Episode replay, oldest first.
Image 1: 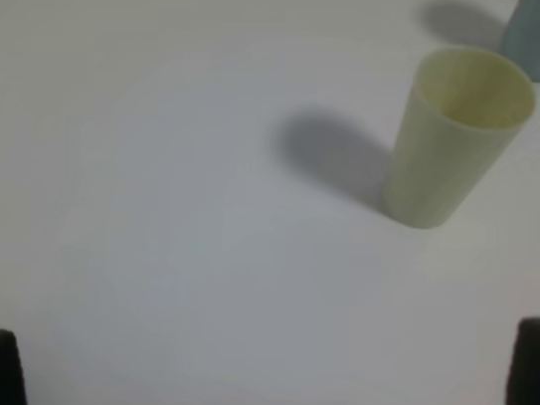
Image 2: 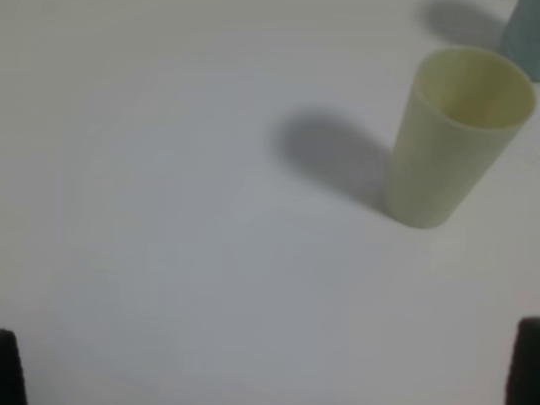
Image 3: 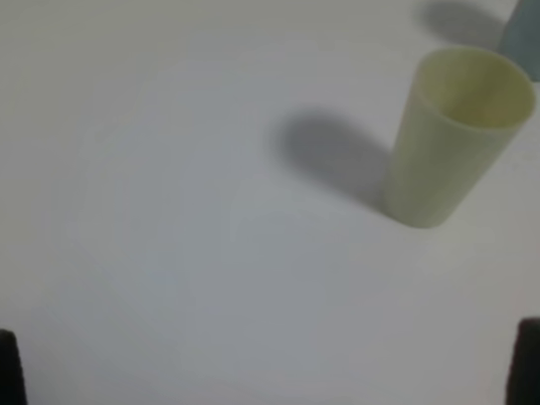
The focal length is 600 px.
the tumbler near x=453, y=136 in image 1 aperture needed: 5.6 centimeters
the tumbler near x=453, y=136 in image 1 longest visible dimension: 11.6 centimeters
